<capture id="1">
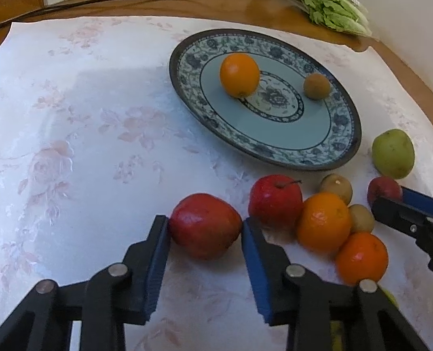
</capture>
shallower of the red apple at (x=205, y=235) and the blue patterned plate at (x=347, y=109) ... The red apple.
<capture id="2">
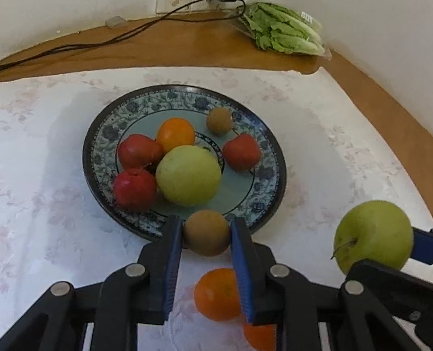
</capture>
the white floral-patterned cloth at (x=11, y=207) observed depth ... 148 millimetres.
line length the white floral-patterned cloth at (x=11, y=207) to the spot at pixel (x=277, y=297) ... 199 millimetres.
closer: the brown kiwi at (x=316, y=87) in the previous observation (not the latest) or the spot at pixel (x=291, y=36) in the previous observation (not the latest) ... The brown kiwi at (x=316, y=87) in the previous observation (not the latest).
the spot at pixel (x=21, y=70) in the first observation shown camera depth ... 163 millimetres.
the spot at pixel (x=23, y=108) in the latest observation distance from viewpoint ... 208 millimetres.
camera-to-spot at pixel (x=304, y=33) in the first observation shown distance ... 346 millimetres.
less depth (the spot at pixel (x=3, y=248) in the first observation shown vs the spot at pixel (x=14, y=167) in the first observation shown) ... The spot at pixel (x=3, y=248) in the first observation shown.
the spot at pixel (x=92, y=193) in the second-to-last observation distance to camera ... 129 millimetres.
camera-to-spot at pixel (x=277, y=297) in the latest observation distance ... 74 millimetres.
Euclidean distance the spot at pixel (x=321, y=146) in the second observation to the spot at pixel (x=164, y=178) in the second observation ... 205 millimetres.
